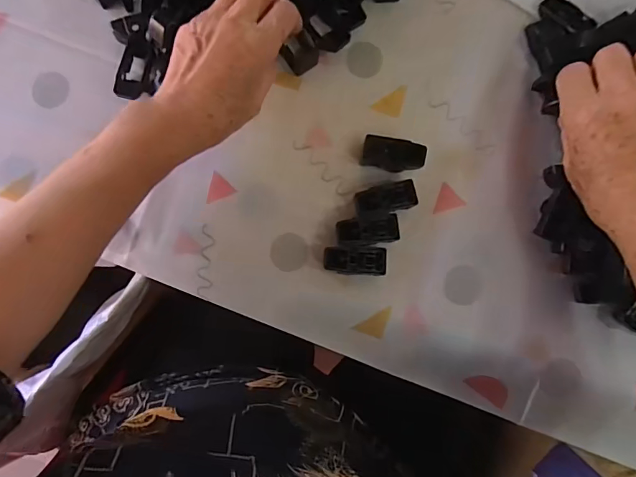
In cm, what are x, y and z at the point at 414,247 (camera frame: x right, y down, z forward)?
(7.8, 0.8, 37.4)

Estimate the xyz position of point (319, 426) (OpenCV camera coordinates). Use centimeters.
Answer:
(0.0, 15.8, 35.9)

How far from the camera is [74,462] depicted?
0.806 ft

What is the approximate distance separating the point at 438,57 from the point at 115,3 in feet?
0.932

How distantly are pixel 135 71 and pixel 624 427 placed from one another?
0.499 metres

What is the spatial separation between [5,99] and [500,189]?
1.405ft

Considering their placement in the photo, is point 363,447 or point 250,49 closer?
point 250,49

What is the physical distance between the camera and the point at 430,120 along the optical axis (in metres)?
0.392

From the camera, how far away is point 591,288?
1.234 feet

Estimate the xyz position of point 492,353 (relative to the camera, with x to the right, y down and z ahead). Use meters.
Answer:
(0.141, 0.096, 0.372)

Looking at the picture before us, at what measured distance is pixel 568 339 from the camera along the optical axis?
1.226 feet

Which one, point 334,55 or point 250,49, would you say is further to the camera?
point 334,55

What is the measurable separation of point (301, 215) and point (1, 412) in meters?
0.256

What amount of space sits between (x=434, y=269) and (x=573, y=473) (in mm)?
232

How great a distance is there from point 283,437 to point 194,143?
0.782ft

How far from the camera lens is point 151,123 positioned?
11.36 inches

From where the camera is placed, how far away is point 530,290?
1.228 feet

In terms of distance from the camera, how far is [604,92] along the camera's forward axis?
0.328 meters

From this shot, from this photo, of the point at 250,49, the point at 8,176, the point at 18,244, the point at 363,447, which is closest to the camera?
the point at 18,244

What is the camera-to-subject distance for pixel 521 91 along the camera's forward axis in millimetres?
403

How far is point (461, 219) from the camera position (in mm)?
382

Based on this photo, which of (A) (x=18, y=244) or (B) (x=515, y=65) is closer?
(A) (x=18, y=244)

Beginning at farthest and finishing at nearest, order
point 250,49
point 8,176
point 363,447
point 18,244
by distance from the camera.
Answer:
point 363,447, point 8,176, point 250,49, point 18,244
